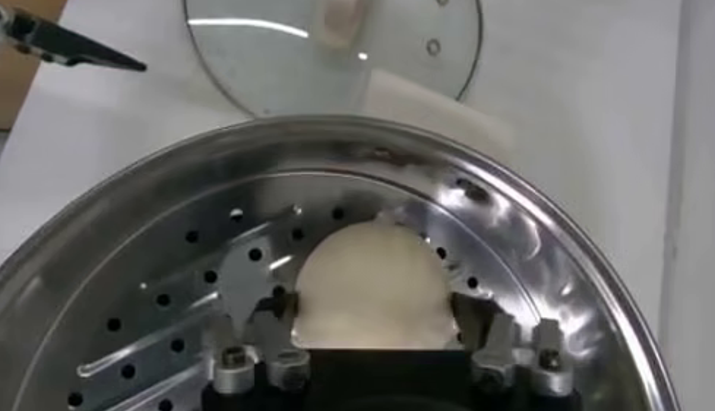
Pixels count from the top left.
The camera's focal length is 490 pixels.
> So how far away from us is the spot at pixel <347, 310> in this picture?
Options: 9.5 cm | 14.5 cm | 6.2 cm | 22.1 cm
22.1 cm
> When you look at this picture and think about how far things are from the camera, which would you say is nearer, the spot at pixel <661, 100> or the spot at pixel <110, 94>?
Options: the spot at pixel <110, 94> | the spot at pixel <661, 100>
the spot at pixel <110, 94>
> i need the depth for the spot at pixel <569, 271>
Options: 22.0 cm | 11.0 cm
22.0 cm
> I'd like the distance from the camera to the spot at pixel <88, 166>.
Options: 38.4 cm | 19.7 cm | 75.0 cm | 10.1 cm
38.4 cm
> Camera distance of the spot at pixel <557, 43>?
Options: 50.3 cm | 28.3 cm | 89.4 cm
50.3 cm
